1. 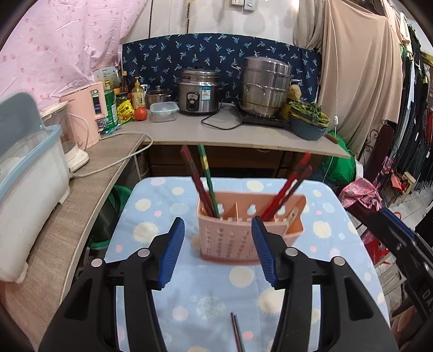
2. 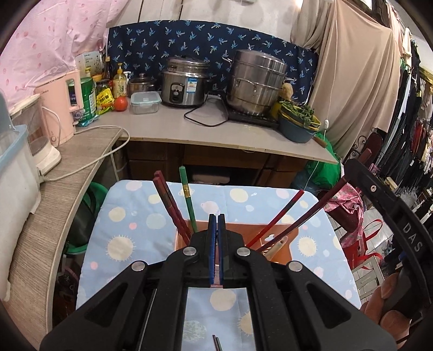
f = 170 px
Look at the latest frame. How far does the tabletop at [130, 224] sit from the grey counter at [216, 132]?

Somewhere around 19.1 inches.

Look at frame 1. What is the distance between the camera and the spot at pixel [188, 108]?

33.9 inches.

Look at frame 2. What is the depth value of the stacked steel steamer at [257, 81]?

Around 26.0 inches.

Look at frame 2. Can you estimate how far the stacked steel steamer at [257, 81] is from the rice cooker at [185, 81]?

About 13.4 inches.

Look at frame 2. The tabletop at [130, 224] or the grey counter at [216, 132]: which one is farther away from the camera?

That would be the grey counter.

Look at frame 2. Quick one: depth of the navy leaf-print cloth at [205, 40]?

Its depth is about 30.3 inches.

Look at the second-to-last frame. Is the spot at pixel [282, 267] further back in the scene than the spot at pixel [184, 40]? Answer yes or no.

no

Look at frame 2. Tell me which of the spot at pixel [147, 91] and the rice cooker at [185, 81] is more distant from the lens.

The spot at pixel [147, 91], by depth.

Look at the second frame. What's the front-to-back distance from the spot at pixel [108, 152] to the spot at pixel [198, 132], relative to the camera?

That's about 8.2 inches.

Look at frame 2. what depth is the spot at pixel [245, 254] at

Roughly 3.0 inches from the viewpoint.

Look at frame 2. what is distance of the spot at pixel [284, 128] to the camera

It's about 30.8 inches away.

